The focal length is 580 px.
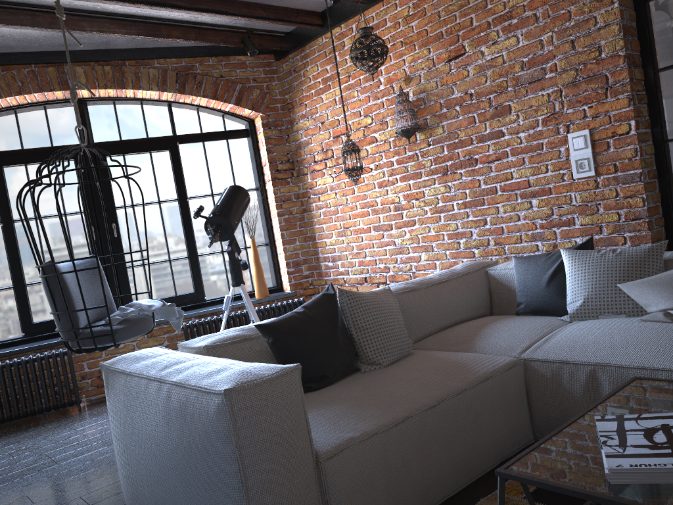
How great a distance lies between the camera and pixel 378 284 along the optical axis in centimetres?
469

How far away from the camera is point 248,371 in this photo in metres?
1.69

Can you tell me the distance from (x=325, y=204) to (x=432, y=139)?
51.1 inches

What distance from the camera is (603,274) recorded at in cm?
272

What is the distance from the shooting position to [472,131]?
12.4 feet

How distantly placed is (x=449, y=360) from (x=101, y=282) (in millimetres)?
1845

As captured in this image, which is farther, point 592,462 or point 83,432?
point 83,432

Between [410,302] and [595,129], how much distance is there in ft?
4.59

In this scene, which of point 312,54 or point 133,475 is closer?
point 133,475

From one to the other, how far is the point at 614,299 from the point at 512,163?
1245 mm

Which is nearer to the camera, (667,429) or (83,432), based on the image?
(667,429)

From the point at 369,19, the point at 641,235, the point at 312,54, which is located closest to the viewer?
the point at 641,235

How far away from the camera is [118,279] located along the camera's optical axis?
495 centimetres

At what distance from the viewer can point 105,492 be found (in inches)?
105

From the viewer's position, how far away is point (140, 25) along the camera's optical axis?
4.20 meters

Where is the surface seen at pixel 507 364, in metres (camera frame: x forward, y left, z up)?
(2.38, -0.70, -0.44)

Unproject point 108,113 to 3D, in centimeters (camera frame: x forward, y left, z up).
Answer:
(4007, 1566, 982)

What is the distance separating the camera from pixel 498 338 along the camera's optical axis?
2.70m

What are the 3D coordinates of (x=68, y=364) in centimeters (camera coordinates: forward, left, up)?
(454, 209, -84)

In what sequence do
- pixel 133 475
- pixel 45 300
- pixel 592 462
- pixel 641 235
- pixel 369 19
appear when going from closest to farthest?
pixel 592 462, pixel 133 475, pixel 641 235, pixel 369 19, pixel 45 300

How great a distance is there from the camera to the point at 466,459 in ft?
6.99

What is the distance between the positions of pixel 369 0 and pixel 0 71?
2818 millimetres

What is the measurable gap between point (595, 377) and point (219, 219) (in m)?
2.68
